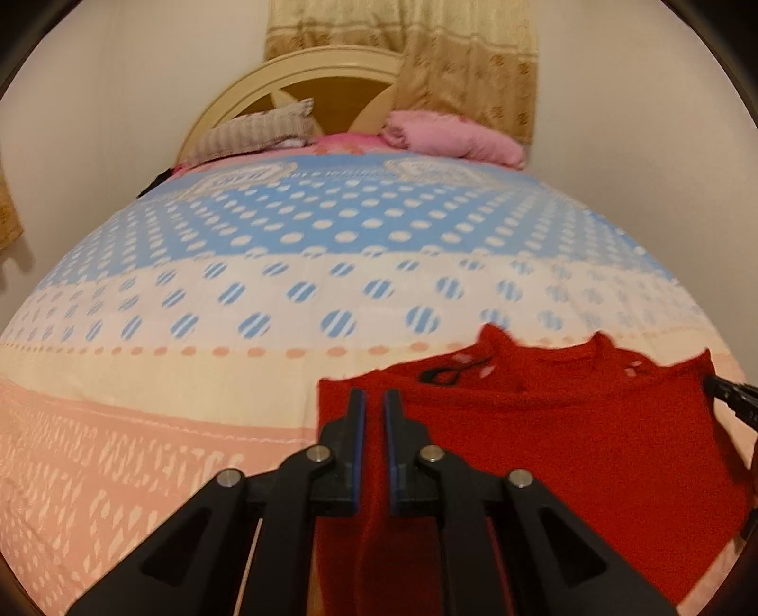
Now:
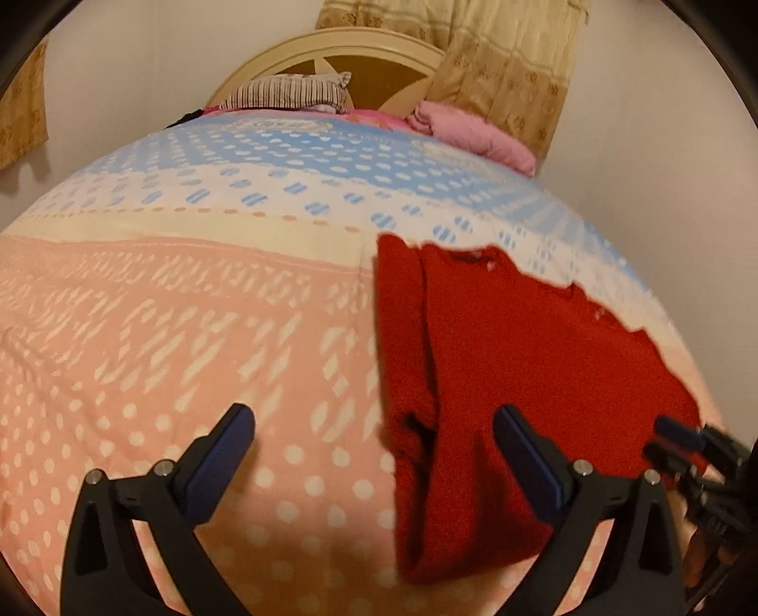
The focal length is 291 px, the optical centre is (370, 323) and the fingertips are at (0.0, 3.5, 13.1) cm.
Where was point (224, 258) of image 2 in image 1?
[153, 437]
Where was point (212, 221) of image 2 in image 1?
[143, 370]
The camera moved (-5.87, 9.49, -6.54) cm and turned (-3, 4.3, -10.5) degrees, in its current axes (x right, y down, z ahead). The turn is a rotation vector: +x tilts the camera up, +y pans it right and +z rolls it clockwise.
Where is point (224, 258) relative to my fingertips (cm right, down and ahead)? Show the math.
Same point in image 1: (153, 437)
Lens distortion: too large to triangulate
Depth by eye ≈ 21.1 cm
Right of the camera ≈ -11.9 cm
Down from the camera ≈ -5.4 cm
Offset = (right, down, depth) - fingertips = (-11.9, -5.4, 21.1) - (0.0, 3.5, 13.1) = (-11.9, -8.9, 8.0) cm
Is that point where the fingertips would close? no
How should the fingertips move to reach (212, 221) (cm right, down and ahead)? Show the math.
Same point in image 1: (143, 370)
Lens distortion: too large to triangulate
Depth by eye ≈ 24.4 cm
Right of the camera ≈ -15.6 cm
Down from the camera ≈ -10.2 cm
Offset = (right, down, depth) - fingertips = (-15.6, -10.2, 24.4) - (0.0, 3.5, 13.1) = (-15.6, -13.7, 11.3) cm
Is that point where the fingertips would close? no
